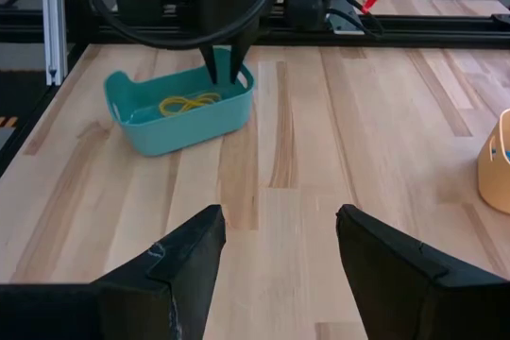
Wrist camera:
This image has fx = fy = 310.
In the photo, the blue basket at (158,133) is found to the left of the gripper.
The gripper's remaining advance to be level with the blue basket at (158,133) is 8.0 in.
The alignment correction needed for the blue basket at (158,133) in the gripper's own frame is 4.3 in left and 0.8 in down.
